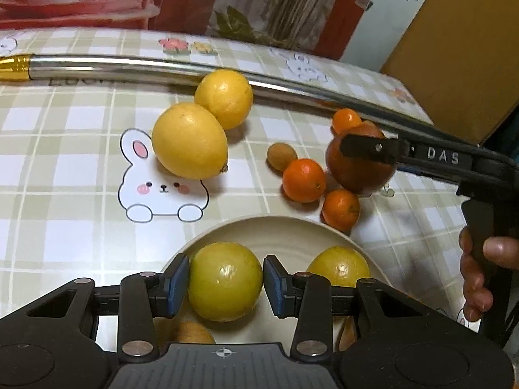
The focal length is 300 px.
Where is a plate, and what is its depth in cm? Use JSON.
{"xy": [294, 240], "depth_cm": 21.9}
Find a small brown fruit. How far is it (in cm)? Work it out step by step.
Pixel: (281, 154)
Edge pixels: (269, 165), (290, 145)
Apparent size = sqrt((290 - 269)^2 + (165 - 145)^2) = 29 px
Actual size ≈ 2.6 cm
Depth = focal length * actual size / apparent size = 300 * 2.6 / 29 = 26.9 cm
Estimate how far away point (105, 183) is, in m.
0.22
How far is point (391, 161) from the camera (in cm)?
18.4
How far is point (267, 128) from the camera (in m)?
0.31
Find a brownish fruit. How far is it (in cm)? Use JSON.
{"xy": [358, 176], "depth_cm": 23.1}
